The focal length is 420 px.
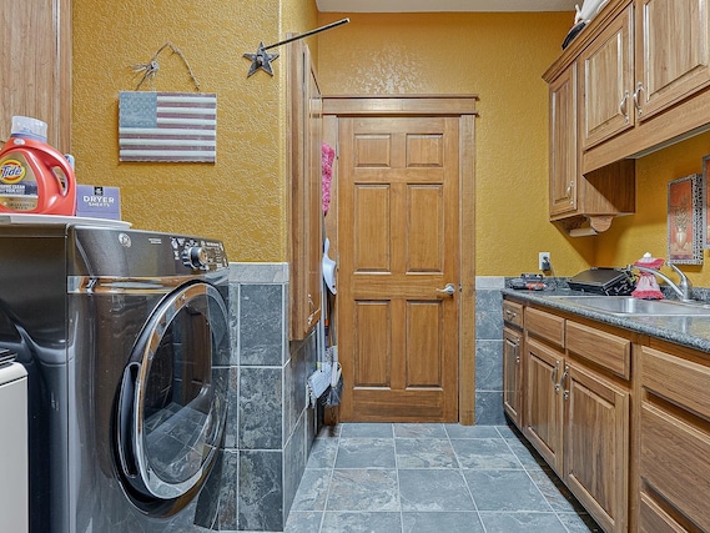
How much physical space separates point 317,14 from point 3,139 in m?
2.17

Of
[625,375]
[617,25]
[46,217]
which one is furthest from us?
[617,25]

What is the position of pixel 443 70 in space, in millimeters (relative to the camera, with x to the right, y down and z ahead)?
(601, -1326, 2805)

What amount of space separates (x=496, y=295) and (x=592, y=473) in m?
1.36

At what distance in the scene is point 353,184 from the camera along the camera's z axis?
9.32ft

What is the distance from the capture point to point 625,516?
1.34 metres

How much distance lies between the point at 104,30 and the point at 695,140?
261 cm

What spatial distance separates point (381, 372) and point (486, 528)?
126cm

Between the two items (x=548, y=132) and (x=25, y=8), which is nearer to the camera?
(x=25, y=8)

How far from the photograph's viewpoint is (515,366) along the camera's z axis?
2.47m

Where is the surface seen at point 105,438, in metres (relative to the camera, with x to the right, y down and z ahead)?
(-0.52, 0.36, 0.90)

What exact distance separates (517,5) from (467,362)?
238 centimetres

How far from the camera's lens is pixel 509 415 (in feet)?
8.52

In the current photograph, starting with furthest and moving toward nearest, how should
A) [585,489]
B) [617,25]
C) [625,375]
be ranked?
[617,25] > [585,489] > [625,375]

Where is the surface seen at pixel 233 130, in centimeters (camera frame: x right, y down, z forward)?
(-47, -53, 165)

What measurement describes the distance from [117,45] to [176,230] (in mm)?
750

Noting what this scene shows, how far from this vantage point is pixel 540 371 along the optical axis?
209cm

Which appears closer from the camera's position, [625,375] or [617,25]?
[625,375]

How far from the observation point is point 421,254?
9.32ft

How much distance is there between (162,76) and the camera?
1664mm

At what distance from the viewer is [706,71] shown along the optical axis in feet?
4.54

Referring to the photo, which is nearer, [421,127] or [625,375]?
[625,375]

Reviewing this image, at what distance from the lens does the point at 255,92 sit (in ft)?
5.40
